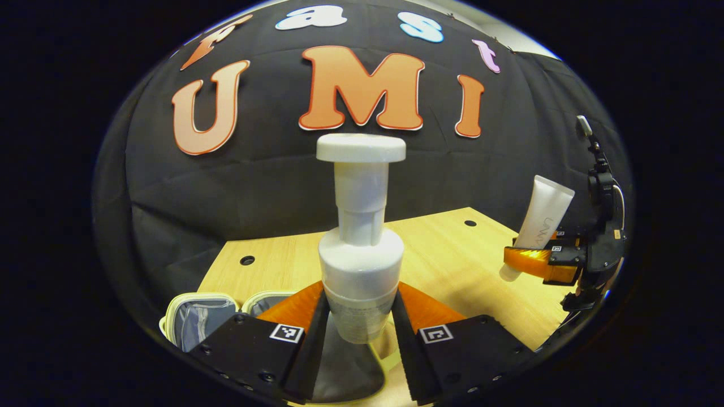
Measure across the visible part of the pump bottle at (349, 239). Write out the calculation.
Physical size ≈ 4.6 cm
Endpoints: (321, 239), (401, 239)
Apparent size = 401 − 321 = 80 px
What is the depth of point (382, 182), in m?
0.078
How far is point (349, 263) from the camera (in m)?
0.085
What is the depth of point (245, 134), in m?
0.407
